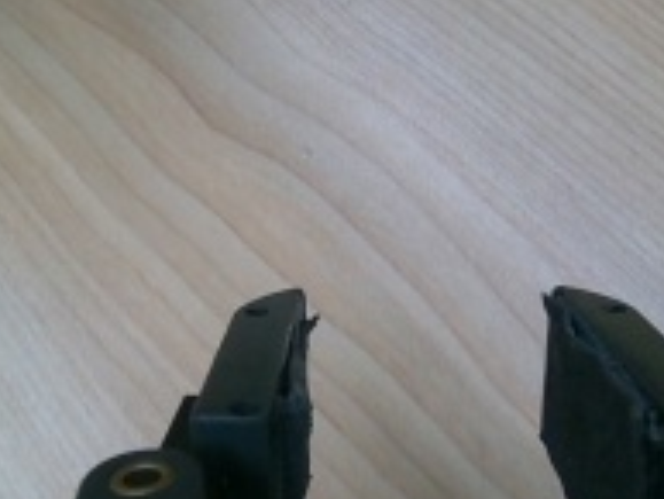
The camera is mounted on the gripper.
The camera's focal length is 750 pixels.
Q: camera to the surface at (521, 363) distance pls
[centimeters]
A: It's 15.0 centimeters away.
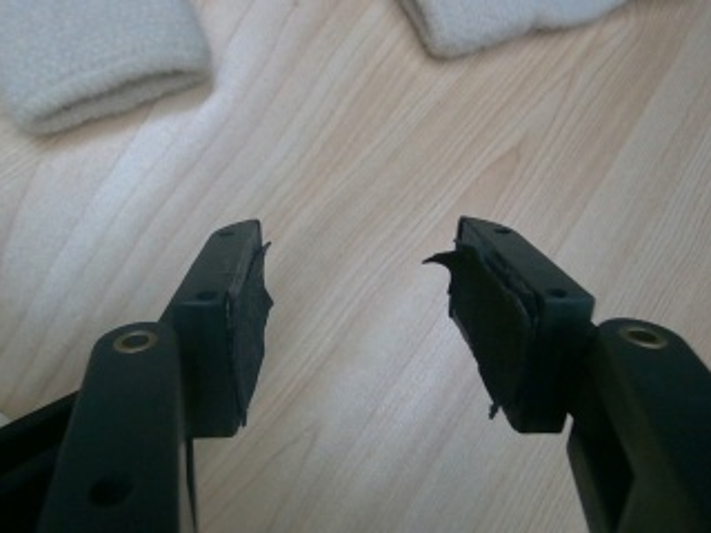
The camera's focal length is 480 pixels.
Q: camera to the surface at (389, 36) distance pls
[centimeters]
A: It's 21.0 centimeters away.
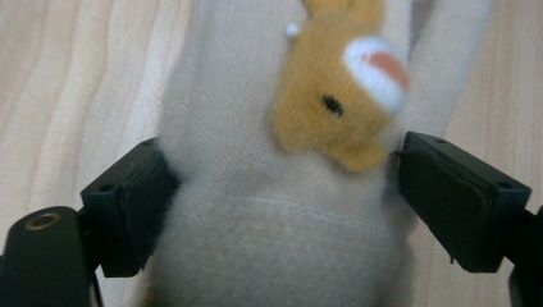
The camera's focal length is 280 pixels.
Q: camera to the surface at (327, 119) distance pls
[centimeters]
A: It's 6.4 centimeters away.
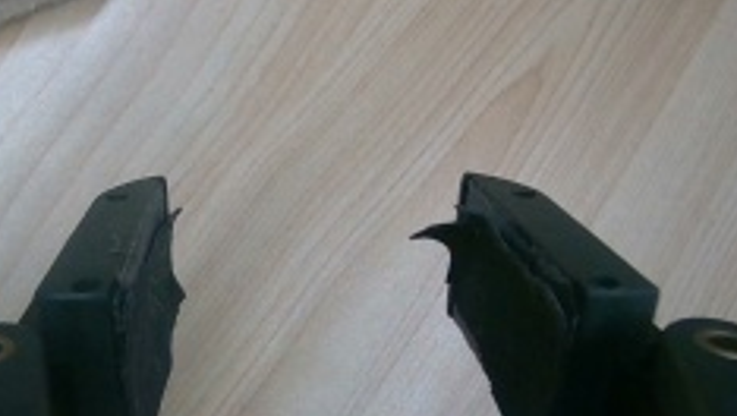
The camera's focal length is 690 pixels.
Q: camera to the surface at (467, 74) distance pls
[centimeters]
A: It's 21.3 centimeters away.
